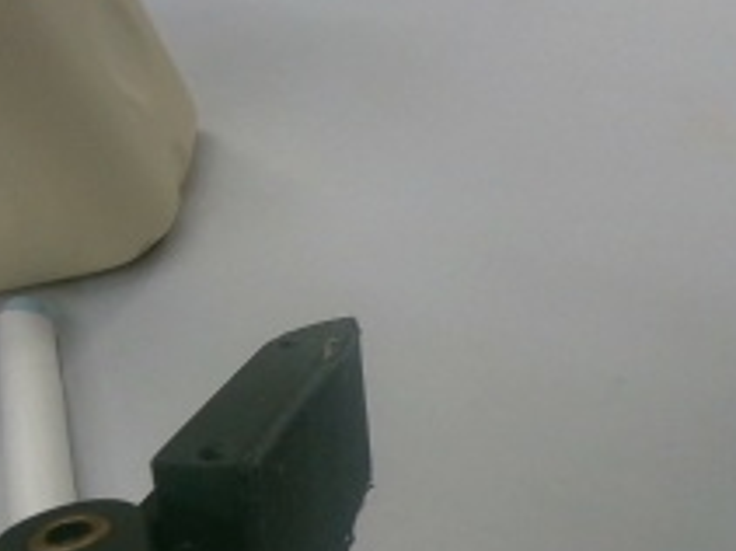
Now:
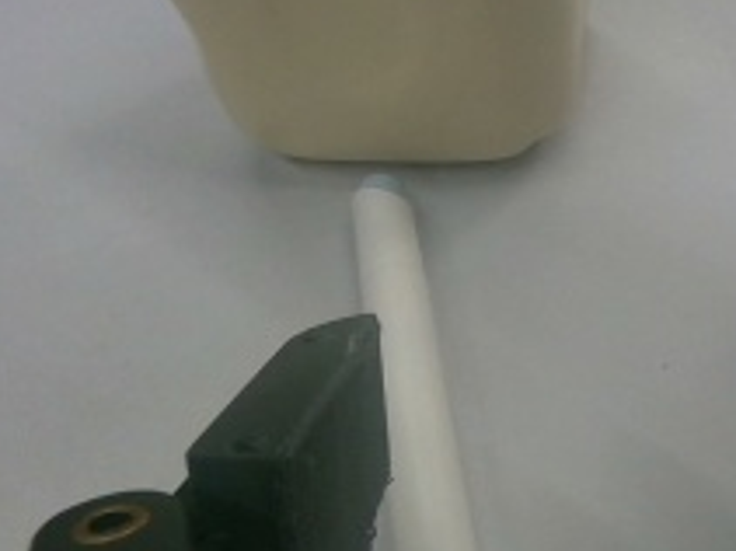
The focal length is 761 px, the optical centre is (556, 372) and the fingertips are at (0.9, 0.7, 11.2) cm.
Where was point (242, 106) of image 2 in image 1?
out of view
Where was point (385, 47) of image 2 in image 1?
out of view
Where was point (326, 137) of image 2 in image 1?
out of view
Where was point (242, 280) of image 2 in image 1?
out of view
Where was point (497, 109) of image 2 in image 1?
[97, 227]
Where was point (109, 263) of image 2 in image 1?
out of view
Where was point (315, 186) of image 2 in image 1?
out of view
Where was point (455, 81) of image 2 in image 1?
[50, 215]
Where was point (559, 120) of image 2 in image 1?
[172, 219]
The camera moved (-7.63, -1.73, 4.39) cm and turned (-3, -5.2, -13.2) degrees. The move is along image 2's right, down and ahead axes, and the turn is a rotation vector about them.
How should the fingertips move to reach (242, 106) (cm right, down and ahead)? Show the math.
Match in image 1: out of view, so can't triangulate
Depth by eye ~ 16.4 cm
Right of the camera = (x - centre x) * depth / focal length = (242 - 556) * 16.4 / 761 = -6.8 cm
Down from the camera = (y - centre y) * depth / focal length = (106 - 372) * 16.4 / 761 = -5.7 cm
From the fingertips = (right, down, depth) - fingertips = (-6.8, -5.7, 16.4) - (0.9, 0.7, 11.2) = (-7.7, -6.4, 5.2) cm
Would closing now pinch that exact spot? no
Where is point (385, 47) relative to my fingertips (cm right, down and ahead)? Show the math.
Match in image 1: out of view, so can't triangulate
Depth by eye ~ 14.5 cm
Right of the camera = (x - centre x) * depth / focal length = (385 - 556) * 14.5 / 761 = -3.3 cm
Down from the camera = (y - centre y) * depth / focal length = (47 - 372) * 14.5 / 761 = -6.2 cm
From the fingertips = (right, down, depth) - fingertips = (-3.3, -6.2, 14.5) - (0.9, 0.7, 11.2) = (-4.2, -6.9, 3.3) cm
Would closing now pinch that exact spot? no
